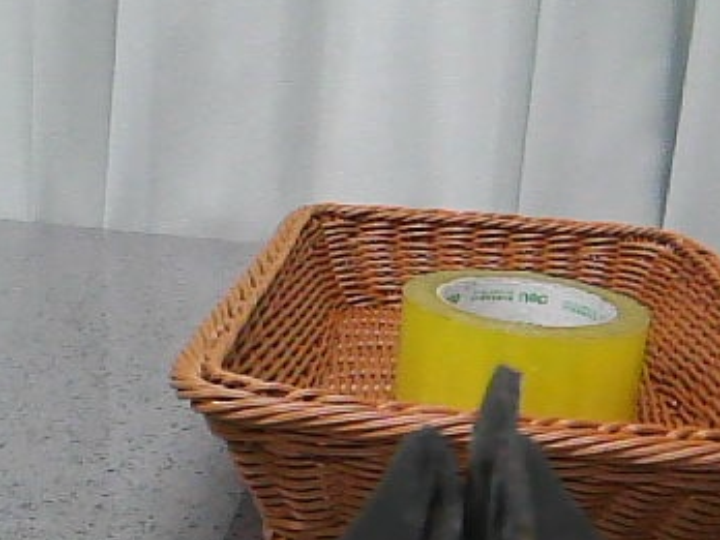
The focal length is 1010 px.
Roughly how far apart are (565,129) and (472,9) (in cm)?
11.4

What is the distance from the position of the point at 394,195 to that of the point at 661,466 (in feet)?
1.707

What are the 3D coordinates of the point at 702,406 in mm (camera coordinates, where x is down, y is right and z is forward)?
(62, 155, 447)

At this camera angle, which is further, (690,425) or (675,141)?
(675,141)

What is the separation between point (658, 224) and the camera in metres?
0.783

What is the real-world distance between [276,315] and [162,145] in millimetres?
375

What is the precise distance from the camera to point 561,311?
0.466 meters

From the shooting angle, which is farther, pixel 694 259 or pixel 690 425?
pixel 694 259

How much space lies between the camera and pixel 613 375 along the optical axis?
1.348ft

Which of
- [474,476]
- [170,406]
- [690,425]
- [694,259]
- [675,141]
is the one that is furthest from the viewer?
[675,141]

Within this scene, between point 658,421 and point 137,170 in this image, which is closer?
point 658,421

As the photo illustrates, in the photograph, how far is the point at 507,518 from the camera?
94mm

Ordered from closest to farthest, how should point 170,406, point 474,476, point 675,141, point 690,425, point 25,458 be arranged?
point 474,476 → point 25,458 → point 690,425 → point 170,406 → point 675,141

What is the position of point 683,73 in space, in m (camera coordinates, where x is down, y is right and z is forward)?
(-0.150, 0.246, 0.753)

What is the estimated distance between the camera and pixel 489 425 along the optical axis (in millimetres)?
125

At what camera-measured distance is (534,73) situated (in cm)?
75.5

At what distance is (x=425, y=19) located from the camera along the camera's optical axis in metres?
0.760

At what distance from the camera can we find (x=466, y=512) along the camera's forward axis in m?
0.113

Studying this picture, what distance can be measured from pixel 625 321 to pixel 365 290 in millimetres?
221

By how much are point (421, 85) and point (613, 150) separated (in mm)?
156

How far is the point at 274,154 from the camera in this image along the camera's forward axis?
796 mm

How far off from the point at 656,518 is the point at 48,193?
614 millimetres

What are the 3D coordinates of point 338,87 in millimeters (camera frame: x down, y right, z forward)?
(-139, -16, 781)
